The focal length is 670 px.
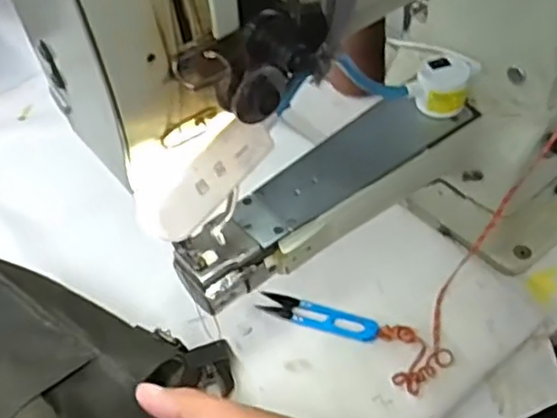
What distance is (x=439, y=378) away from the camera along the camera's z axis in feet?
1.61

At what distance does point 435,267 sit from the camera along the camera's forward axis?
549 millimetres

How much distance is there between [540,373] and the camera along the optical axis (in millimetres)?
517

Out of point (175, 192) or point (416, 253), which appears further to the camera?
point (416, 253)

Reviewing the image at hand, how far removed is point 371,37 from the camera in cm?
67.0

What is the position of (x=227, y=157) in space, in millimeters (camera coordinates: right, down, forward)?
(-23, -24, 308)

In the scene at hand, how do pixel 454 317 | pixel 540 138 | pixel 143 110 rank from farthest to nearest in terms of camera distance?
pixel 454 317 > pixel 540 138 > pixel 143 110

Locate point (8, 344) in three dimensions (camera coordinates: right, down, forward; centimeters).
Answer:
(-17.5, 8.8, 44.3)

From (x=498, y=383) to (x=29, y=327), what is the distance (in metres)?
0.34

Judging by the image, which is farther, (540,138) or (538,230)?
(538,230)

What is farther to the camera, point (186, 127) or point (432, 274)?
point (432, 274)

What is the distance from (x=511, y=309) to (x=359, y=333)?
12.1 cm

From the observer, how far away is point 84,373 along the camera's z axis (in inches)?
16.92

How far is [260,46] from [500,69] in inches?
10.40

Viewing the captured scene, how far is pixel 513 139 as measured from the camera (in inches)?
18.97

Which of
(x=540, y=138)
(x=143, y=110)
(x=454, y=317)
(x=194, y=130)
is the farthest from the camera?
(x=454, y=317)

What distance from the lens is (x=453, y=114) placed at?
18.85 inches

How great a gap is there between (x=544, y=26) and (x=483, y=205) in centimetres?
16.1

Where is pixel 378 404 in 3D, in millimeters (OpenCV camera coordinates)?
(74, 144, 490)

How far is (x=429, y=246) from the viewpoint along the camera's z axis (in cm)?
56.5

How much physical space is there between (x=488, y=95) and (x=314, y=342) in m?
0.23

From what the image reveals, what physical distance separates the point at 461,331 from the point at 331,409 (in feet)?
0.39

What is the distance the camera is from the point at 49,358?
43.4 cm
